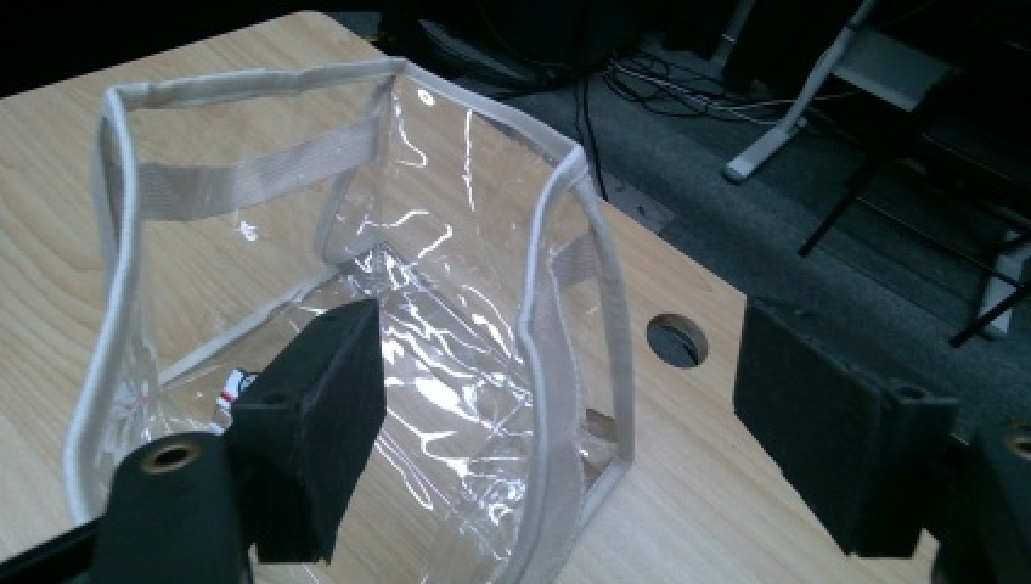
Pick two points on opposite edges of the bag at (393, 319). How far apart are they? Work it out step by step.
Actual size ≈ 19.1 cm
Opposite edges: (105, 319), (626, 319)
Apparent size = 626 - 105 = 521 px
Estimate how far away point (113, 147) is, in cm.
18.6
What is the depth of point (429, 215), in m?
0.426
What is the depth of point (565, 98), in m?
1.707
